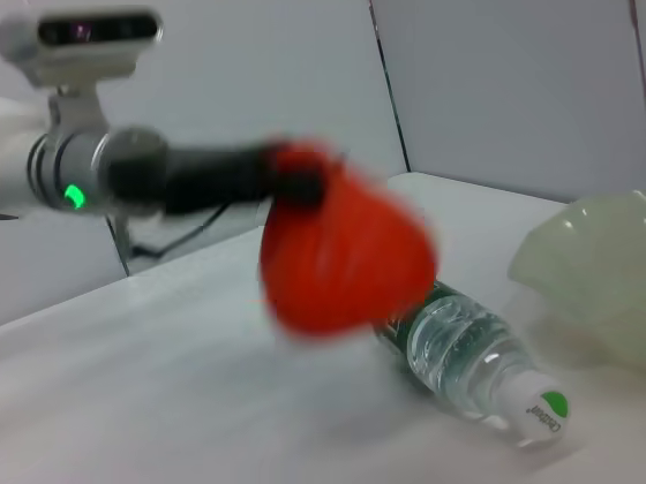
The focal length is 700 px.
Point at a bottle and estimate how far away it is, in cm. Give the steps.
Pixel: (471, 362)
Endpoints: (450, 406), (514, 335)
Apparent size = √((514 − 450)² + (406 − 335)²) = 96 px
True size ≈ 5.7 cm
Depth = focal length × true size ÷ apparent size = 700 × 5.7 ÷ 96 = 41.6 cm
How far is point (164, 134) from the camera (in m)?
0.842
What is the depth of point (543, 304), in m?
0.515
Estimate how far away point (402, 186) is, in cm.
89.6
